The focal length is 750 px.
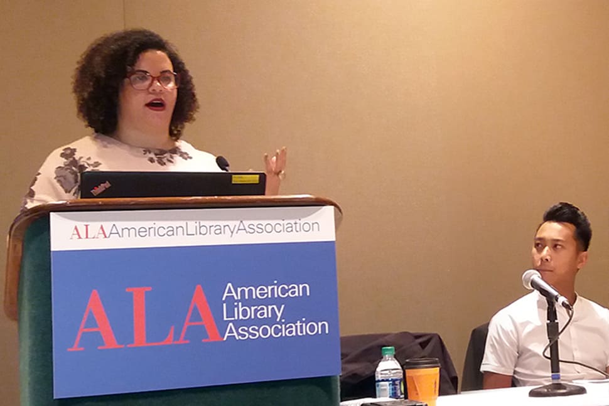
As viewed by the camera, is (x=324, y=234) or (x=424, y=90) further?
(x=424, y=90)

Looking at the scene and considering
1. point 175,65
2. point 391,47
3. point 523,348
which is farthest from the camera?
point 391,47

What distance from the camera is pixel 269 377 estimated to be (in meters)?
1.31

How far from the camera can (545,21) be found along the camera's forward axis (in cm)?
409

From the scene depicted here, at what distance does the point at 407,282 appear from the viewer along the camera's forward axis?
12.1 feet

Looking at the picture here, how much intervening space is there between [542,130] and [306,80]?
4.42ft

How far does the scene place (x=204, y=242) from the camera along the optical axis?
1.31 m

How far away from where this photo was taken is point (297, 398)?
1.32 m

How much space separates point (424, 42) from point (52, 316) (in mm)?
3000

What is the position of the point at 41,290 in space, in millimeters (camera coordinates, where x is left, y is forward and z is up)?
(432, 1234, -144)

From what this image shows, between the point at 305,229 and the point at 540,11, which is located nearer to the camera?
the point at 305,229

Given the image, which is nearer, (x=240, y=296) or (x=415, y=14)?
(x=240, y=296)

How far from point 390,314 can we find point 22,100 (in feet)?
6.34

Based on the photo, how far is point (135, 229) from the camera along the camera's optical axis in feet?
4.18

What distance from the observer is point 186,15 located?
341 centimetres

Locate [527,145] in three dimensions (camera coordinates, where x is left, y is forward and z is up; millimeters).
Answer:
(-1182, 3979, 303)

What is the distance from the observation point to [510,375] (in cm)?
310

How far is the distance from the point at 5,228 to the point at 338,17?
182 cm

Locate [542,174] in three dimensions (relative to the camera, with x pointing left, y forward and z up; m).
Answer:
(-1.27, 4.00, 0.15)

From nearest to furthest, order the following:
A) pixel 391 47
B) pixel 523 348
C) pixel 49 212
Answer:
pixel 49 212 → pixel 523 348 → pixel 391 47

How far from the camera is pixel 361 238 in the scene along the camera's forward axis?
3.63 meters

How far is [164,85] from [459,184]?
1.97 metres

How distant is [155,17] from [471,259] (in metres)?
1.93
